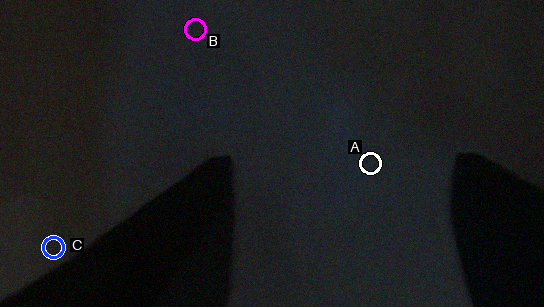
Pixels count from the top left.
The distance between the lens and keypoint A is 20.0 cm.
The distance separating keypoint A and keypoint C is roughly 10.8 cm.
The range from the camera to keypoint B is 20.6 cm.
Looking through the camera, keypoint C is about 22.0 cm away.
